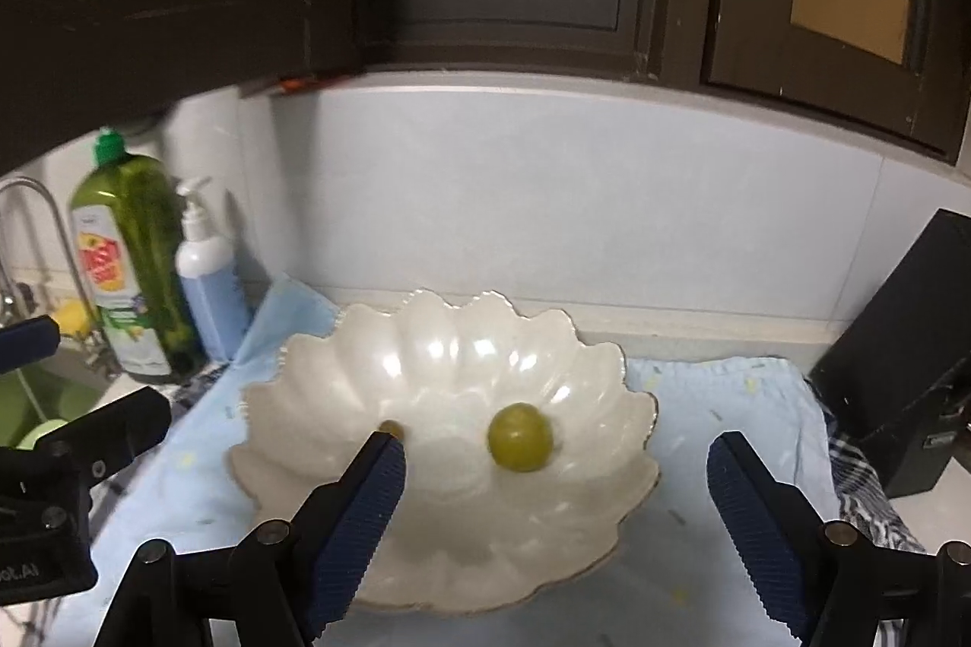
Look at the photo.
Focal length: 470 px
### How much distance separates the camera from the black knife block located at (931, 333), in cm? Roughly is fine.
27 cm

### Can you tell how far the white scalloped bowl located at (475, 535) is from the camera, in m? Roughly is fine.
0.28 m

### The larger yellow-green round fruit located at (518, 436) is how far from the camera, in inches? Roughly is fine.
12 in

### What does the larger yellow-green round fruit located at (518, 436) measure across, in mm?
46 mm

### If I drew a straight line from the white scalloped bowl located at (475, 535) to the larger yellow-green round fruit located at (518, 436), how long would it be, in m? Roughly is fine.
0.07 m

